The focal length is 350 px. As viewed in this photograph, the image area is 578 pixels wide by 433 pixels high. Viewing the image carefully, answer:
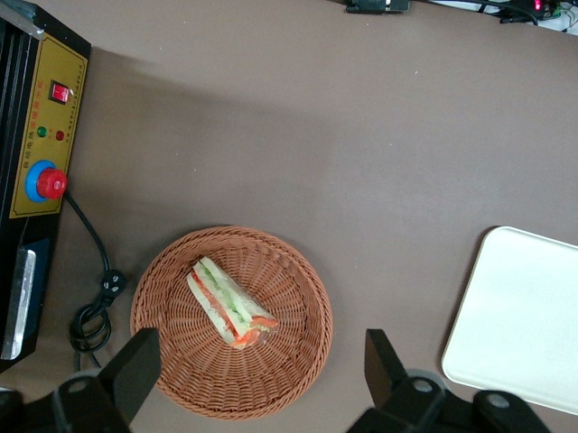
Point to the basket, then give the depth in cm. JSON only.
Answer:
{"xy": [204, 350], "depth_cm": 55.4}

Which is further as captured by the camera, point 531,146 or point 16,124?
point 531,146

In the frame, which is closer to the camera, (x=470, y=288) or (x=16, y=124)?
(x=16, y=124)

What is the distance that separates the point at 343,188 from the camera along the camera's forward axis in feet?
1.790

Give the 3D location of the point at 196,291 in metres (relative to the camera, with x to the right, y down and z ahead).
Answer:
(-0.135, 0.101, 0.498)

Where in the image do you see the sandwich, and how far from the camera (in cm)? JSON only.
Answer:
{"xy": [230, 302], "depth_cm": 45.8}

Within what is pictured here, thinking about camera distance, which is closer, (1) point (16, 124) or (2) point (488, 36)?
(1) point (16, 124)

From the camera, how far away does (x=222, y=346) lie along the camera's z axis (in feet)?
1.812

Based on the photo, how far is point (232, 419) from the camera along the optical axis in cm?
51.9

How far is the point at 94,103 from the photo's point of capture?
530mm

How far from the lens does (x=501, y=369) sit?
573mm

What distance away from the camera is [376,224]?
1.809 feet

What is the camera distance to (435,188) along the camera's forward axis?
0.547 meters

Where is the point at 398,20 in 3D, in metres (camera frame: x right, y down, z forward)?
(0.162, -0.303, 0.525)

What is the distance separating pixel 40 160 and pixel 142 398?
45.5 centimetres

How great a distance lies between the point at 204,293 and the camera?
0.486m

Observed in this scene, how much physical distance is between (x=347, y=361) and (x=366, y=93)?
0.427 meters

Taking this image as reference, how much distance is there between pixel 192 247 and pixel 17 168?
0.232 meters

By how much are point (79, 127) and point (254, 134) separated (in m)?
0.267
